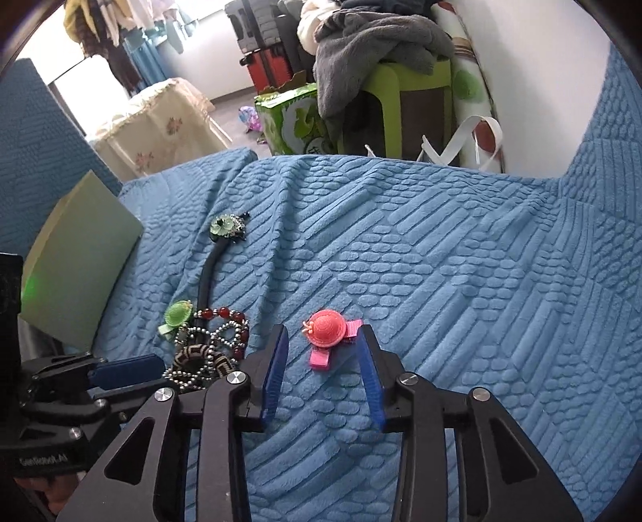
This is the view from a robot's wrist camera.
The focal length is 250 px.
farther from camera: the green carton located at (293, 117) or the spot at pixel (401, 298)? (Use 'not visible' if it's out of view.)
the green carton located at (293, 117)
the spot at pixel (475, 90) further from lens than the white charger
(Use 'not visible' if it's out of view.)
not visible
